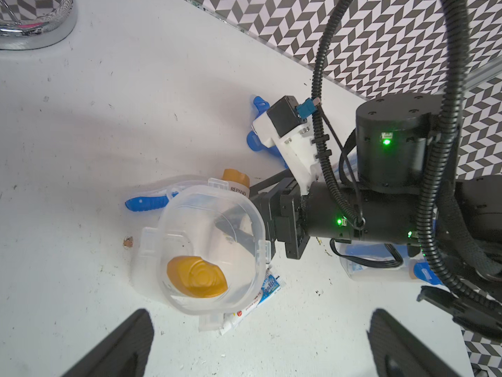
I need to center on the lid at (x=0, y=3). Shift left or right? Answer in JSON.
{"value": "left"}

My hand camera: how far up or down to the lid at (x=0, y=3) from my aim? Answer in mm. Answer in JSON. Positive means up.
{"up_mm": 132}

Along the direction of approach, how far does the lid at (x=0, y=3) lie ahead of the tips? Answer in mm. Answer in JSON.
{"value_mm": 228}

